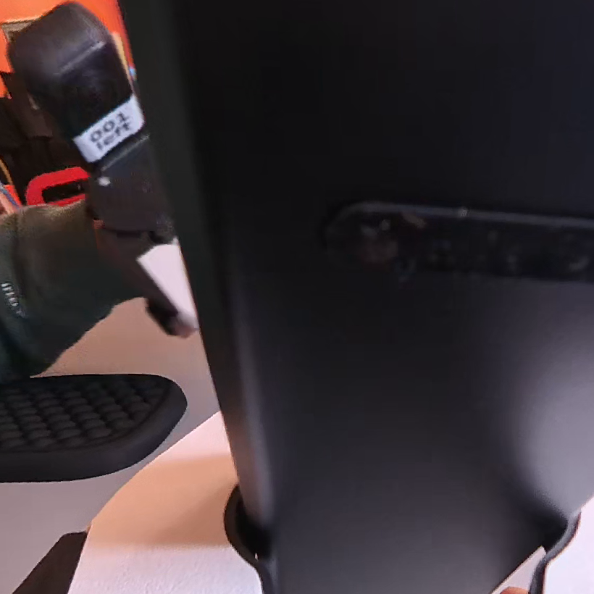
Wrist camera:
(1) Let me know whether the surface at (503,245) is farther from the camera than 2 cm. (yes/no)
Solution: Yes.
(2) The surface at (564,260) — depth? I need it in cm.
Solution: Roughly 4.7 cm.
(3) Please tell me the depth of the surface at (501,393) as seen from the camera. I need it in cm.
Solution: Roughly 5.9 cm.
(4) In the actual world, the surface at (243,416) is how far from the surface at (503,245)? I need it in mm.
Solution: Roughly 34 mm.
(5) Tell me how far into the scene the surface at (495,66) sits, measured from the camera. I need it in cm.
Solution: Roughly 3.9 cm.
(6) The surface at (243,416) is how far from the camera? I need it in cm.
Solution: Roughly 6.6 cm.
